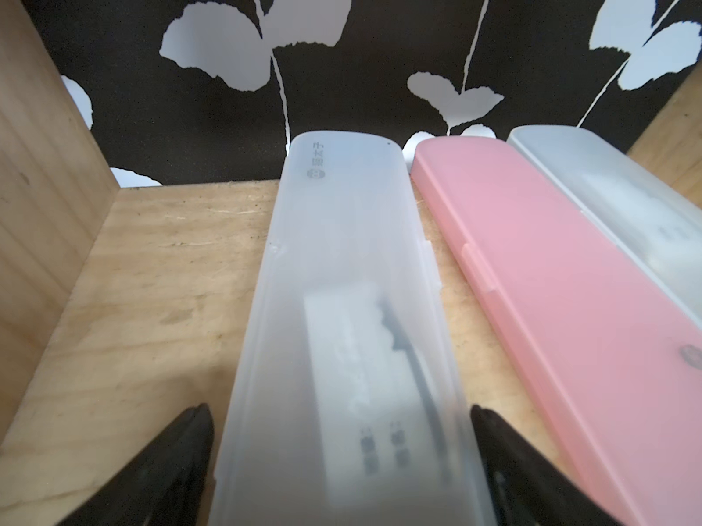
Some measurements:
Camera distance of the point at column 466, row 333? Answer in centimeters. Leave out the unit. 13.2
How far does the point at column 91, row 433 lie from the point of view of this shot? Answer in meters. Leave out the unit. 0.094
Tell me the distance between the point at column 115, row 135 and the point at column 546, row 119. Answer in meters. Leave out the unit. 0.490
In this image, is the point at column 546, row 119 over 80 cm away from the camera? no
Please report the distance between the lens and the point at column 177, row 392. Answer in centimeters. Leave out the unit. 10.5
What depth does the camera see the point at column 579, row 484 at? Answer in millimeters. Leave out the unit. 99
